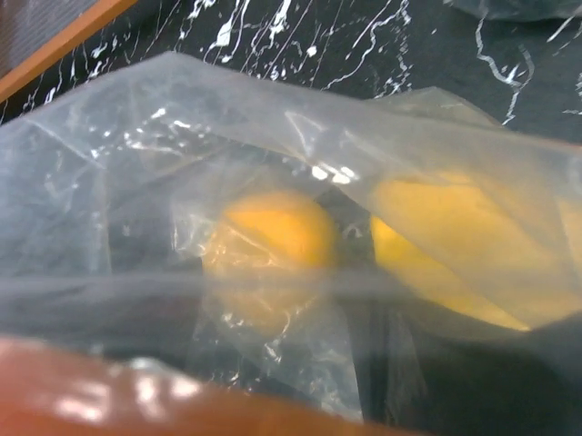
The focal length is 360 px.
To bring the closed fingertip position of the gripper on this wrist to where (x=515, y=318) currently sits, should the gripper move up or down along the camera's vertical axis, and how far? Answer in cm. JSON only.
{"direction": "down", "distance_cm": 2.8}

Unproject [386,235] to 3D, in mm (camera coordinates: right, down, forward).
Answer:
(51, 8, 193)

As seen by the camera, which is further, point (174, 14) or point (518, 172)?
point (174, 14)

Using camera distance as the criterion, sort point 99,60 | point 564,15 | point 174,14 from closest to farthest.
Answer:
point 564,15
point 174,14
point 99,60

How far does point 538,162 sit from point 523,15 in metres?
0.070

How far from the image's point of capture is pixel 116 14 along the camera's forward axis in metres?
0.306

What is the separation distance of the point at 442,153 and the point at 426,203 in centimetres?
2.8

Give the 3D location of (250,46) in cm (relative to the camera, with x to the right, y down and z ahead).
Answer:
(-3.0, -12.6, 25.6)

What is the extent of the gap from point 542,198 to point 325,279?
4.53 inches

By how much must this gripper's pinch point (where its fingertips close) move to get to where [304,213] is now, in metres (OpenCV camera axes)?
(0.016, -0.022, 0.068)

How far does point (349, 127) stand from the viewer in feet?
0.703

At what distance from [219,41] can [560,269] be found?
262 millimetres

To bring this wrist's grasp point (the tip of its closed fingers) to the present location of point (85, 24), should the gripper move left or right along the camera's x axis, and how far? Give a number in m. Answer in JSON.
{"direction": "left", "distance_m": 0.176}

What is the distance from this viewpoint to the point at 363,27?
21.7 centimetres

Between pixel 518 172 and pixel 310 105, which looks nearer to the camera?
pixel 518 172

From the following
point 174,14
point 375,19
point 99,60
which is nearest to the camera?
point 375,19

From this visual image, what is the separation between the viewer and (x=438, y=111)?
192 mm

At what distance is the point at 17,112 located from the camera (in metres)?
0.408

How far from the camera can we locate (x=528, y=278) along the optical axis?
0.163m

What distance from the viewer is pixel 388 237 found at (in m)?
0.192

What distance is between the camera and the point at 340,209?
0.696 feet

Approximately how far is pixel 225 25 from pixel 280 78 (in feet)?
0.236

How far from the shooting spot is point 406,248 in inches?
7.34

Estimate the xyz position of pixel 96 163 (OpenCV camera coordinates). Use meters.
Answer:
(-0.148, -0.044, 0.271)

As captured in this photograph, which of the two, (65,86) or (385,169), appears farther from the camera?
(65,86)

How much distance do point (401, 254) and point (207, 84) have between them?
189 millimetres

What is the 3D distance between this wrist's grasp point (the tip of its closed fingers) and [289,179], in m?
0.092
